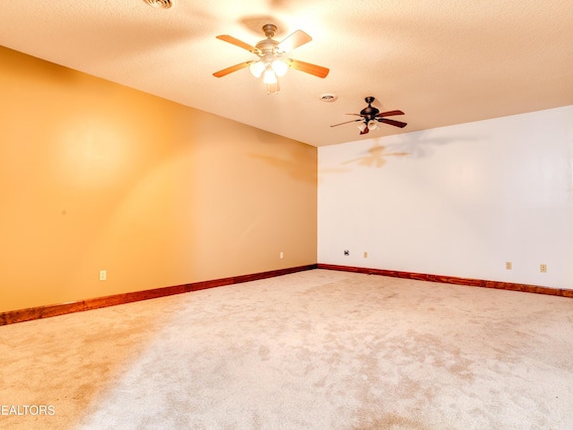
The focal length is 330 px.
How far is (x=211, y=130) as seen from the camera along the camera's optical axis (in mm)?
5135

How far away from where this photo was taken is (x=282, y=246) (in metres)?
6.30

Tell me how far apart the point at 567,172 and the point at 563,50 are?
2.16 m

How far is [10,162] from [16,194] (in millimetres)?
322

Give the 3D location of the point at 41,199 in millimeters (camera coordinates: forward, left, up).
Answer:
(3441, 2577, 159)

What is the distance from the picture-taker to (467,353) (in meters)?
2.51

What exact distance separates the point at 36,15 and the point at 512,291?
6463 mm

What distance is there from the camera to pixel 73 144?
3680 mm

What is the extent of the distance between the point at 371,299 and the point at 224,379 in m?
2.67

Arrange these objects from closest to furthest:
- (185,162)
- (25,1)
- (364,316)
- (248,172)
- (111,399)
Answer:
1. (111,399)
2. (25,1)
3. (364,316)
4. (185,162)
5. (248,172)

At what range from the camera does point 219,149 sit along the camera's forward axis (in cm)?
524

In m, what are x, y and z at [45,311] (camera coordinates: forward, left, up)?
(3.42, 2.52, -1.01)

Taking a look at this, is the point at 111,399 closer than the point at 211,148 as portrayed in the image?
Yes

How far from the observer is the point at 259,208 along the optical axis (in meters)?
5.87

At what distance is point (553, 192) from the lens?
185 inches

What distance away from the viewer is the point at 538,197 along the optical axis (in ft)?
15.7

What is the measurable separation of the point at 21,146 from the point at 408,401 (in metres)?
4.08

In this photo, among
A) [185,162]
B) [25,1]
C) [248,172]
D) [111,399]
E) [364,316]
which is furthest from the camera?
[248,172]

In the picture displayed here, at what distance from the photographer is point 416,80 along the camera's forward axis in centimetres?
386

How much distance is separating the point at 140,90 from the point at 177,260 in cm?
233

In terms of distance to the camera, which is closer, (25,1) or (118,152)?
(25,1)

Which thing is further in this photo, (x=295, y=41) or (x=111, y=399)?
(x=295, y=41)

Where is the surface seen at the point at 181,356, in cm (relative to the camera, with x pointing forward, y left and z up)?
(242, 78, -105)
